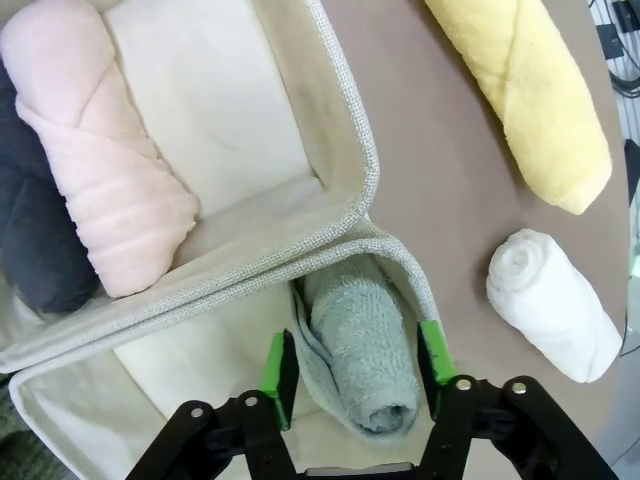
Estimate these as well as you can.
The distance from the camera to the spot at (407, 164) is twelve inches.
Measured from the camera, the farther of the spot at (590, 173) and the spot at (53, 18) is the spot at (590, 173).
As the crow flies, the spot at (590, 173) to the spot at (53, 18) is fifteen inches.
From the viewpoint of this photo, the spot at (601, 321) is eleven inches away.
